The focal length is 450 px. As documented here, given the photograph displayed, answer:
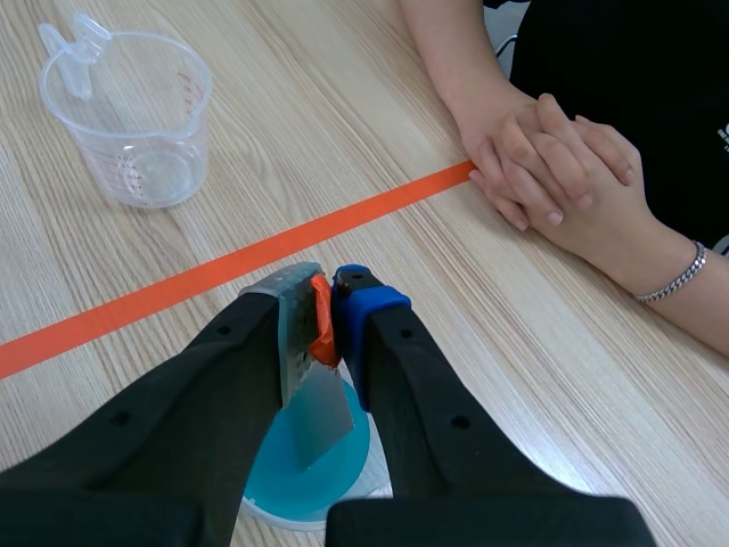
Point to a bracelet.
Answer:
[680,283]

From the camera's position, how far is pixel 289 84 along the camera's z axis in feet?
1.38

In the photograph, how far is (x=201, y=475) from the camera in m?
0.07

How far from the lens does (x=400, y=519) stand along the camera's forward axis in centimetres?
4.4

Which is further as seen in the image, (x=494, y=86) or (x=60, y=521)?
(x=494, y=86)

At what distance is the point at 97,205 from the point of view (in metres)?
0.31

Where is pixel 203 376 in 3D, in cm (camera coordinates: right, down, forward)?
(-2.8, 1.8, 7.4)

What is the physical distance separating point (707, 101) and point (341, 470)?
0.45 meters

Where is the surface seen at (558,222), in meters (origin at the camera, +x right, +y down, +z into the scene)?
(0.153, -0.039, 0.363)

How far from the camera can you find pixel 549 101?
0.37m

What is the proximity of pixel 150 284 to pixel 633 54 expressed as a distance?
1.542ft

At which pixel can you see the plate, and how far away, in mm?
[283,476], 237 mm

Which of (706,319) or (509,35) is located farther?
(509,35)

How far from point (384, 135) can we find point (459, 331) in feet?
0.66

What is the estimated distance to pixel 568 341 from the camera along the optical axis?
36.0 cm

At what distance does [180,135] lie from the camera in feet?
0.84

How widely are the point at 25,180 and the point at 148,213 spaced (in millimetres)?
86

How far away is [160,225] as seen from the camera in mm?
319

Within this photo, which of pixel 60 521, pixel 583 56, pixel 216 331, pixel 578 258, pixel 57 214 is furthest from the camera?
pixel 583 56
